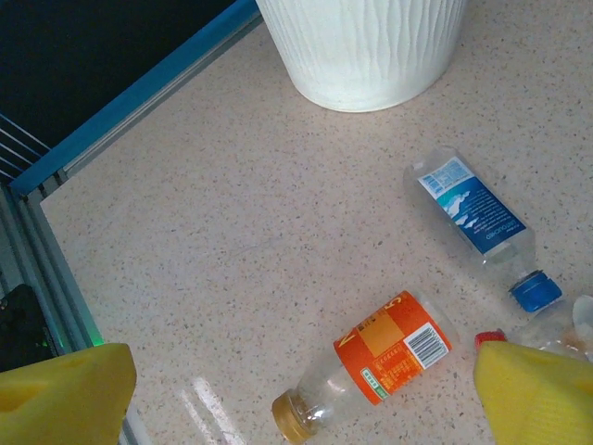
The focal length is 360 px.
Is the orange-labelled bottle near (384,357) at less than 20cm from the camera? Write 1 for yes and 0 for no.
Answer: 0
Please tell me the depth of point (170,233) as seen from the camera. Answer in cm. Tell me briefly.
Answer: It's 44.2cm away.
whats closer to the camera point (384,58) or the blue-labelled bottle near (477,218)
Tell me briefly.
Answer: The blue-labelled bottle near (477,218) is in front.
